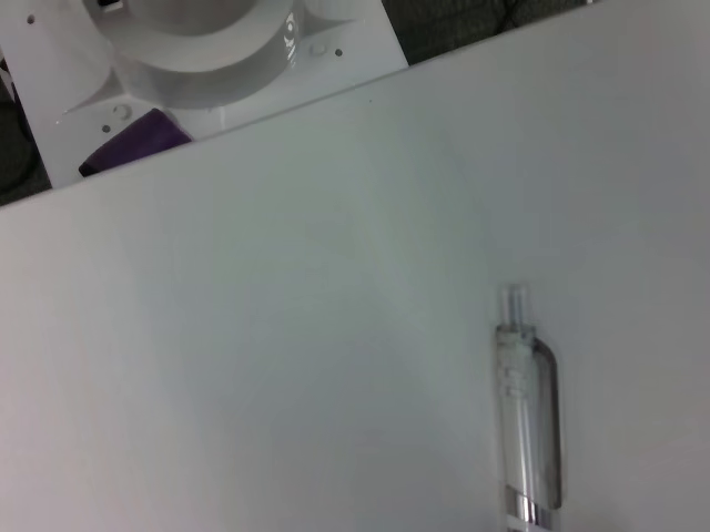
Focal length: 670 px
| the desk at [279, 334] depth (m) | 0.184 |
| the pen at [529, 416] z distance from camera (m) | 0.189 |
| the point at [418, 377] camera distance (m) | 0.187 |
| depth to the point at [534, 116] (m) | 0.204 |
